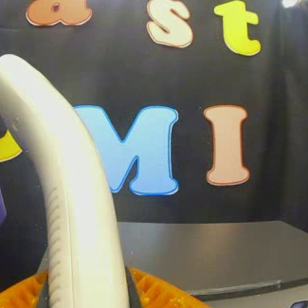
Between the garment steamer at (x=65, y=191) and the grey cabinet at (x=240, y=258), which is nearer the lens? The garment steamer.
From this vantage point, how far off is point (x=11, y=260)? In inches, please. 32.3 inches.
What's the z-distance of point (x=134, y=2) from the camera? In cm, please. 98.4 centimeters.
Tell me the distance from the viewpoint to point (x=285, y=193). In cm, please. 104.6 centimeters.
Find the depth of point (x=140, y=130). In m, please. 0.954 meters.
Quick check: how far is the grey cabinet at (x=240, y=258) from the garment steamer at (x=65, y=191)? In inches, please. 16.5 inches.
